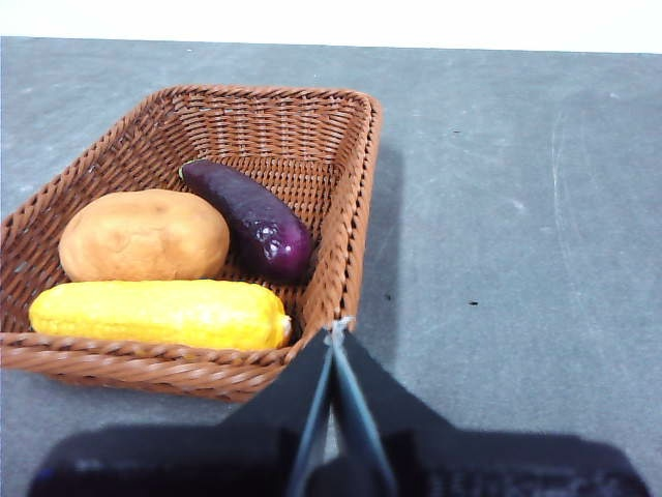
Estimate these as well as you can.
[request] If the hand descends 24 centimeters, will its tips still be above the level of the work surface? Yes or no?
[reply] No
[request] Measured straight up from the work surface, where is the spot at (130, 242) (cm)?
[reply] It's 6.2 centimeters up.
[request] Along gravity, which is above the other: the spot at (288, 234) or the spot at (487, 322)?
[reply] The spot at (288, 234) is higher.
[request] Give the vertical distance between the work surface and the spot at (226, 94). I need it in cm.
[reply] It's 5.9 centimeters up.
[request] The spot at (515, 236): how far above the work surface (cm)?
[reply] It's 0.0 centimeters up.
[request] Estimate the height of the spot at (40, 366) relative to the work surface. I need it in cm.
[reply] It's 6.0 centimeters up.
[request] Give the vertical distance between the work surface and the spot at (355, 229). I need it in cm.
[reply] Its height is 6.1 centimeters.
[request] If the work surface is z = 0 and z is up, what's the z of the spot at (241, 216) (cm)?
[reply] Its height is 4.8 centimeters.
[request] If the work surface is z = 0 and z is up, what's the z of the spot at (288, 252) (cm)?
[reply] Its height is 4.1 centimeters.
